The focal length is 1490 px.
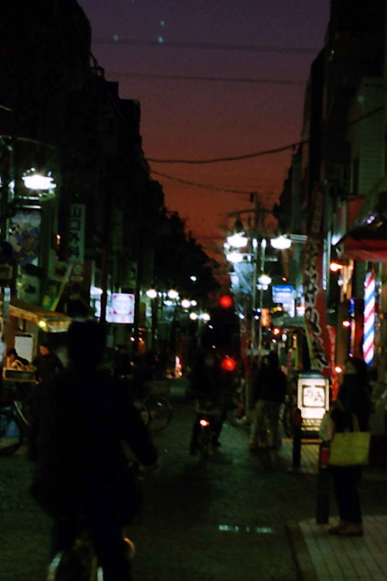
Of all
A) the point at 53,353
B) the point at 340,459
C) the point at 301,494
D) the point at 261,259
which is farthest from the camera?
the point at 261,259

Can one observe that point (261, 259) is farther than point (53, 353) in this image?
Yes

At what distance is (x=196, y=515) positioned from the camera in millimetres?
18408

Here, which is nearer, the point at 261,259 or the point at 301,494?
the point at 301,494

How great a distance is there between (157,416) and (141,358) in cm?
1596

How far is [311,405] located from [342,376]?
11496 mm

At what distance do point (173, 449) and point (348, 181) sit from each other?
685 inches

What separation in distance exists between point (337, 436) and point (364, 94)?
23236 millimetres

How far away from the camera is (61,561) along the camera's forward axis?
320 inches

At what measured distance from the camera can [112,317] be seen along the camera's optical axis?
75.8m

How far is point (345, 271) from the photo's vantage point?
1533 inches

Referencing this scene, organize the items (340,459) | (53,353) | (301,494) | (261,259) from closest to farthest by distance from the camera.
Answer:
(340,459)
(301,494)
(53,353)
(261,259)

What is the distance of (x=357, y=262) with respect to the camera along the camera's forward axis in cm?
3463

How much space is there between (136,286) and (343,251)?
192 ft

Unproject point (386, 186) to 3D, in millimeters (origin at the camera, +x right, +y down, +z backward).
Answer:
(1546, -829, -11936)

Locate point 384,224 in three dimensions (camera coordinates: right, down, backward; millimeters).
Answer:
(1796, -627, -14102)

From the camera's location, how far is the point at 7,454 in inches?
1095

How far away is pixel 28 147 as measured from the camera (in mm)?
47018

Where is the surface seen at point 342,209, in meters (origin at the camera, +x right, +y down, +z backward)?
(4.15, -2.26, -41.63)

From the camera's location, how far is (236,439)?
1367 inches

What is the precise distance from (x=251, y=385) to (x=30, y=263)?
783 inches

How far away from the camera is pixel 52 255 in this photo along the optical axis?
54735 mm
